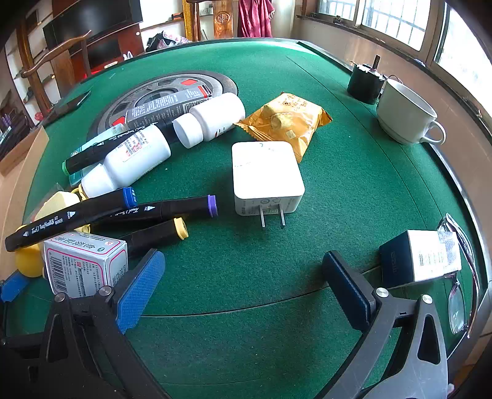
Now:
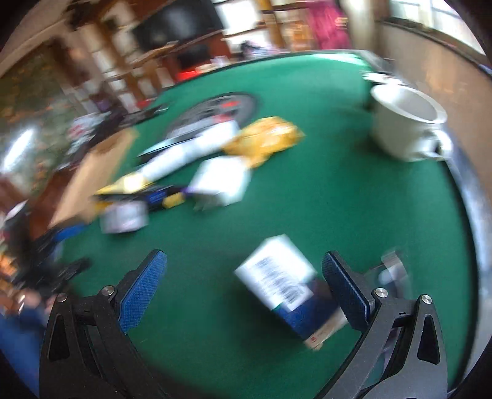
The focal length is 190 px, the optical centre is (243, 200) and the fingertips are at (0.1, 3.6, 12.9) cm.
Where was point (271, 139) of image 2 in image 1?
[308, 119]
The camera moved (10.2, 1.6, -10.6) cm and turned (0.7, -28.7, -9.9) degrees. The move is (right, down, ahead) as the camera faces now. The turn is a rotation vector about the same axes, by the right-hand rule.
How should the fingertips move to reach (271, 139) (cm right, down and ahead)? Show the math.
Same point in image 1: (308, 119)
Lens distortion: large, but it mostly cancels out here
Corrected for the turn = (308, 119) rotated by (-0.7, 28.7, 9.9) degrees = (472, 116)
Parallax in x = 472 - 271 = 201 px
Pixels from centre = 472 - 243 = 229 px
Depth = (focal length × move right - pixels from centre × move ahead) / parallax = (190 × 10.2 - 229 × (-10.6)) / 201 = (1938 - (-2427.4)) / 201 = 4365.4 / 201 = 21.7 cm
Right of the camera ≈ 3.4 cm
Down from the camera ≈ -7.2 cm
From the fingertips = (right, down, depth) - fingertips = (3.4, -7.2, 21.7) - (0.1, 3.6, 12.9) = (3.3, -10.8, 8.8) cm
Between the fingers? no
